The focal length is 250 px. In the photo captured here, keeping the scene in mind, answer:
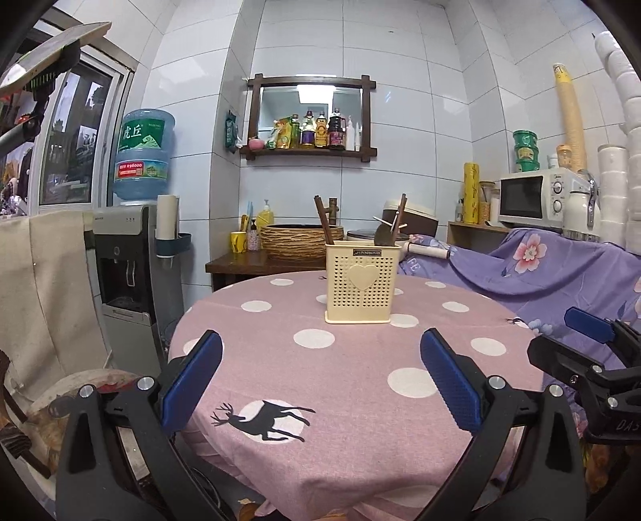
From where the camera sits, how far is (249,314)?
49.6 cm

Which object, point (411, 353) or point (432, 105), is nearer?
point (411, 353)

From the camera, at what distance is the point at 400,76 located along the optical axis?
1.218 meters

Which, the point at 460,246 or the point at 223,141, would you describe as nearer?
the point at 223,141

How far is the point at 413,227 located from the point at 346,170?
502mm

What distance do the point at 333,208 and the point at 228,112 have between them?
75.5cm

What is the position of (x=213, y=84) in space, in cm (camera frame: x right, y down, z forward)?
(-50.2, -81.6, 86.1)

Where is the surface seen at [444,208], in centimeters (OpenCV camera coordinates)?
(77.2, -31.5, 138.7)

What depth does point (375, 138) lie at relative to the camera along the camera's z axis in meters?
1.306

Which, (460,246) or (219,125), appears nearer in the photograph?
(219,125)

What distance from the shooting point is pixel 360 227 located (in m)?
1.402

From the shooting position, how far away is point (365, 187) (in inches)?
53.60

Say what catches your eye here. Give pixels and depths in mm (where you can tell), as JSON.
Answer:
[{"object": "round pink polka-dot table", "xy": [340, 385], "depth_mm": 287}, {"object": "cream perforated utensil holder", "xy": [361, 283], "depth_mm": 455}, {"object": "spoon", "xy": [381, 234], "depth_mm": 467}, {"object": "woven basin", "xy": [300, 240], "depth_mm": 975}, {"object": "purple flowered cloth", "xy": [552, 264]}, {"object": "water dispenser", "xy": [136, 256]}]

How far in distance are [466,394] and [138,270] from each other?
99.6 cm

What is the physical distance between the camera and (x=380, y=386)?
0.280 m

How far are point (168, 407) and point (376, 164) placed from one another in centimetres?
146.0

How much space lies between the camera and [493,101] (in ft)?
3.172

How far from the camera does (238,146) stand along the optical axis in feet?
3.500
